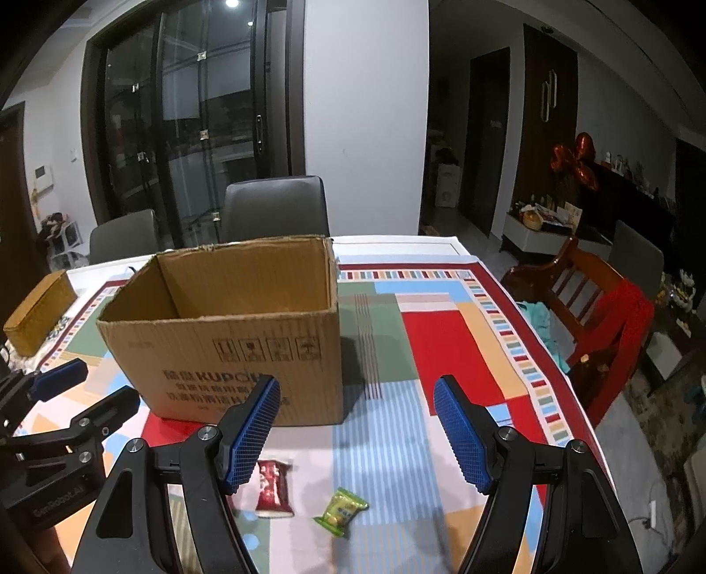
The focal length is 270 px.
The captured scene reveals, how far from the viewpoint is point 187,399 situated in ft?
0.724

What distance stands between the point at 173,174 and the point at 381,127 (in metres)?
1.210

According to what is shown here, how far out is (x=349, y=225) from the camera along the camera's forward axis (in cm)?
139.1

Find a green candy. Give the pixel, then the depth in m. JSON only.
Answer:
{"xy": [342, 510], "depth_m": 0.183}

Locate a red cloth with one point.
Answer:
(618, 318)

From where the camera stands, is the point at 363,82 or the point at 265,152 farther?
the point at 265,152

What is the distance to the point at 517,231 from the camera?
76.45 inches

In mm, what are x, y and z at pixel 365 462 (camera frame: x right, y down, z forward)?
(8, 154, 234)

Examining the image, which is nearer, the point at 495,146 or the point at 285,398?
the point at 285,398

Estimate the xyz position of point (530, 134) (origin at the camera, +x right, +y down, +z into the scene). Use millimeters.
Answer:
(1473, -1444, 1632)

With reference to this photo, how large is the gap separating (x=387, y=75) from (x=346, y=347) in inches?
49.29

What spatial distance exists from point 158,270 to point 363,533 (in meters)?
0.369

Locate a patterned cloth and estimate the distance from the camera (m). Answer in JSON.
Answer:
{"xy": [446, 345], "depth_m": 0.363}

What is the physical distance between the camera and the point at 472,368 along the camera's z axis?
0.326 m

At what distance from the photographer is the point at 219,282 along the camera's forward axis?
12.09 inches

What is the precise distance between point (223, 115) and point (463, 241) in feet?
7.374

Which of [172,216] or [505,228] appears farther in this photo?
[505,228]

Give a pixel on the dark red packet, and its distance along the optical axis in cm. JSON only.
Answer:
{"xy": [275, 488], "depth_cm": 19.2}

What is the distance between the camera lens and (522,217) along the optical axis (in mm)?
1848

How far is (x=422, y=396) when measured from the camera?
29.5 cm

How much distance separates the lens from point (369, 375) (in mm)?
324
